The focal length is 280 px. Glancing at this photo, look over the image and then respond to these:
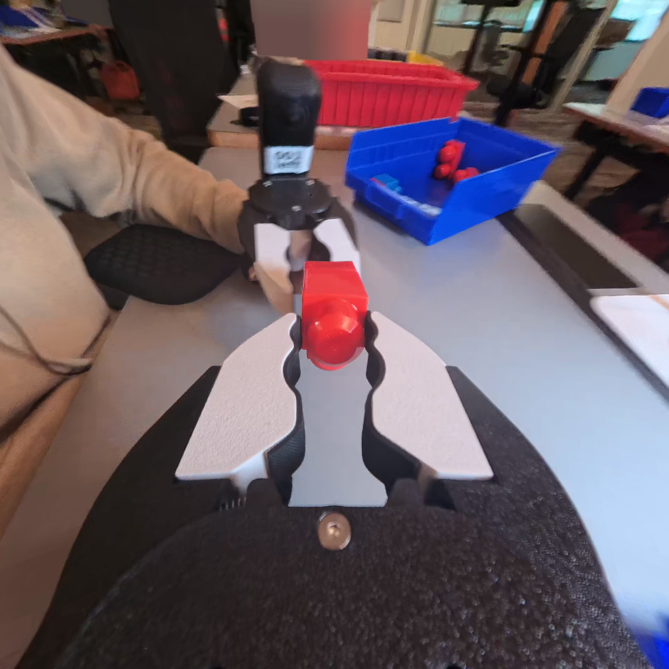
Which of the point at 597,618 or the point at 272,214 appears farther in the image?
the point at 272,214

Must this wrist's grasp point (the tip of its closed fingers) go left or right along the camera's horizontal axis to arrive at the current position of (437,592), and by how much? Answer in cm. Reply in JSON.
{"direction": "right", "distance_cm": 1.6}

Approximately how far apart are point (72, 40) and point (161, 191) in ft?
14.122

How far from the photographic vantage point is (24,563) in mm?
175

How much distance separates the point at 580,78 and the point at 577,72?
38.74 inches

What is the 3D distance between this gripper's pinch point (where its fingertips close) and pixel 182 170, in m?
0.360

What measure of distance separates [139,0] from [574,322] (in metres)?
1.380

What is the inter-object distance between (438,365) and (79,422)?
28.8cm

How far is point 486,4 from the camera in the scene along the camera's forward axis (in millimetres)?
2466

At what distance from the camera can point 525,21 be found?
15.356 ft

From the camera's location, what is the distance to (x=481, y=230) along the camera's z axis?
0.483 metres

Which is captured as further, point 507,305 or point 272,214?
point 507,305

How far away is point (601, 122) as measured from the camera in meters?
1.491

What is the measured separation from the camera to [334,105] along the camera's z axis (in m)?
0.694

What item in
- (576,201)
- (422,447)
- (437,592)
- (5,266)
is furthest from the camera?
(576,201)

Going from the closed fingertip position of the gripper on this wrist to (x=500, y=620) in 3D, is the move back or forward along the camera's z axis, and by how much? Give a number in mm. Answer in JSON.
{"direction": "back", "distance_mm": 104}

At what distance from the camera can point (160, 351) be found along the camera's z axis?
28.2 cm

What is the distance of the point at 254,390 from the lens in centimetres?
8.4

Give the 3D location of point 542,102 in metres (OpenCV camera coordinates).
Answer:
(2.003, -2.232, 2.705)

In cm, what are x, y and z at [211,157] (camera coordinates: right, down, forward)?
(-26.8, -38.6, 61.1)

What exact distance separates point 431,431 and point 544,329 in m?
0.352

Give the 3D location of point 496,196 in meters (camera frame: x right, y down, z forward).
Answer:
(0.261, -0.222, 0.452)

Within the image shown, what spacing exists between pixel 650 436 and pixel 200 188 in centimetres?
54.8

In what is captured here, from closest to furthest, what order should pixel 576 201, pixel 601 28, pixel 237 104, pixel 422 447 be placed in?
pixel 422 447
pixel 237 104
pixel 576 201
pixel 601 28

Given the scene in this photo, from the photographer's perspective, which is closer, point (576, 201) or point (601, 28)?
point (576, 201)

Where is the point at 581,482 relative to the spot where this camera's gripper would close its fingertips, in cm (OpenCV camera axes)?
(20.1, 12.9, 8.4)

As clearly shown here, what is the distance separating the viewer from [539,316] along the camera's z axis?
35.3 centimetres
